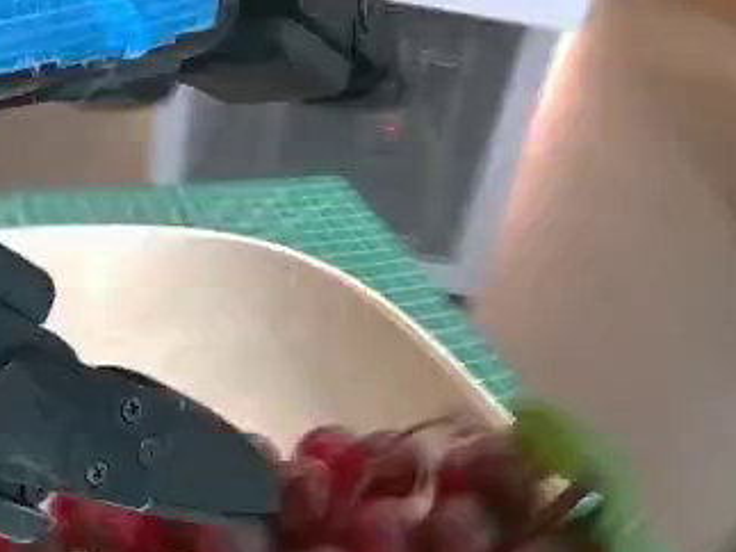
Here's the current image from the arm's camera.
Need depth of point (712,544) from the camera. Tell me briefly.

The camera is separated from point (712,544) by 1.25 meters.

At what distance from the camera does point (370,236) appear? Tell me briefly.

Along the camera's viewing axis, point (370,236) is 0.40 meters out.

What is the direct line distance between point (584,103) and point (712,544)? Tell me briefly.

The real-world distance between point (584,103) and point (712,544) is approximately 1.52 meters.

